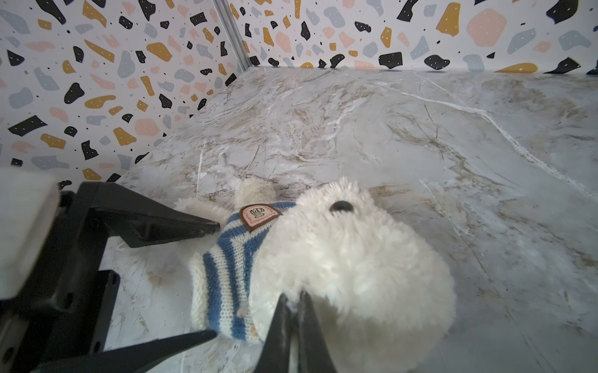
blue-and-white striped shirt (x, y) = <226, 268>
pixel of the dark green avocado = not in view
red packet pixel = not in frame
